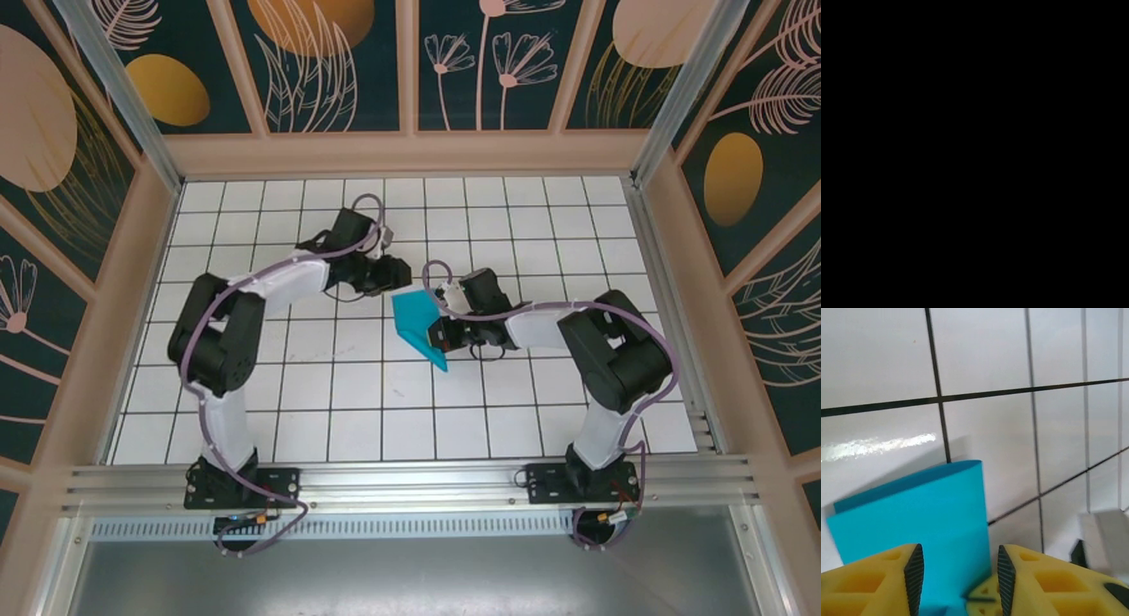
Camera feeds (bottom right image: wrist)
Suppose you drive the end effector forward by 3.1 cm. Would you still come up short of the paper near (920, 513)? Yes.
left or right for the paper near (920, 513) Left.
